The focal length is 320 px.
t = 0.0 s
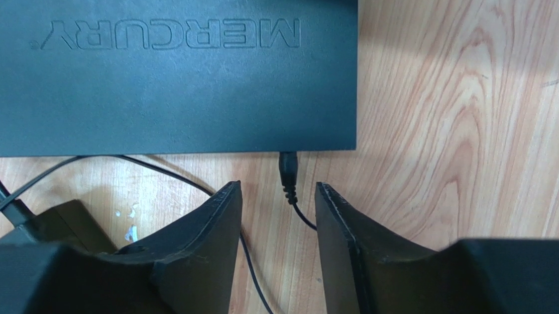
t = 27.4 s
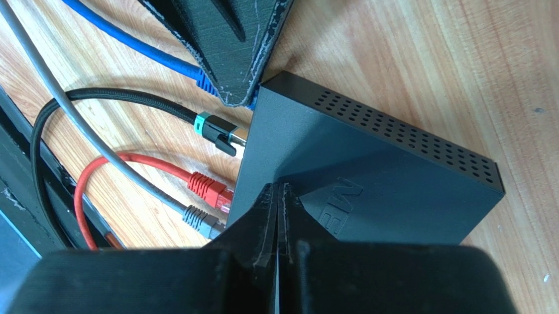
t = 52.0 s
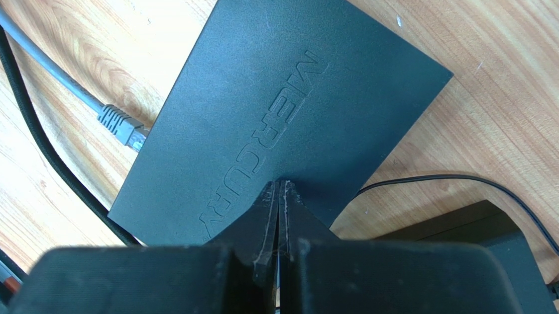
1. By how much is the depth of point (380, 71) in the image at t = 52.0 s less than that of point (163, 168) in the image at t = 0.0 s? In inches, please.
1.2 inches
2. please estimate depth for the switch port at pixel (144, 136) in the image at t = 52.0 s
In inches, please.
6.8 inches
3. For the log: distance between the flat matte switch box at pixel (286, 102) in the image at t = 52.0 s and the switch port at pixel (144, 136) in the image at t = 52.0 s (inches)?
3.3 inches
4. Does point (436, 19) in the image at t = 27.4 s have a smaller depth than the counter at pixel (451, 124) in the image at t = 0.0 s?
yep
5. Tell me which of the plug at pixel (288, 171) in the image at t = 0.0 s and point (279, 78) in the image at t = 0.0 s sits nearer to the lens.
point (279, 78) in the image at t = 0.0 s
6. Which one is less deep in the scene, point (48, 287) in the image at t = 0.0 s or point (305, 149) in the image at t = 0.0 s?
point (48, 287) in the image at t = 0.0 s
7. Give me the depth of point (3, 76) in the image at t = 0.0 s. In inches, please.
5.1 inches
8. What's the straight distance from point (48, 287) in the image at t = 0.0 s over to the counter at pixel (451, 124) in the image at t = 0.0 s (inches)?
6.9 inches
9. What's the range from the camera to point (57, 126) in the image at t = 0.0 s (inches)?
5.2 inches
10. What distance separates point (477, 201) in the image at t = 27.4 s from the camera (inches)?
4.7 inches
